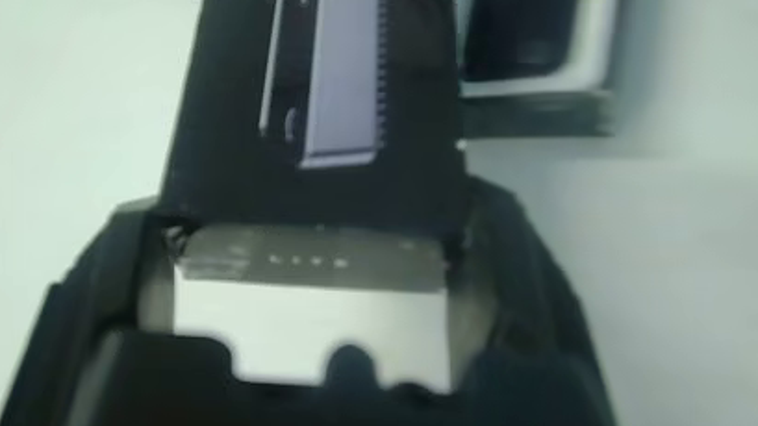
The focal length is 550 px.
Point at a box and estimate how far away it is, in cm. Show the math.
Pixel: (321, 119)
Edge pixels: (190, 63), (457, 71)
Span in pixels = √((457 - 190)² + (71 - 63)²) = 267 px
Physical span ≈ 5.1 cm
Depth = focal length · physical span / span in pixels = 550 · 5.1 / 267 = 10.5 cm
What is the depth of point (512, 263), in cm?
8.0
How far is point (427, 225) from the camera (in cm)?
8.9
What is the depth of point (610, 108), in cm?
12.5
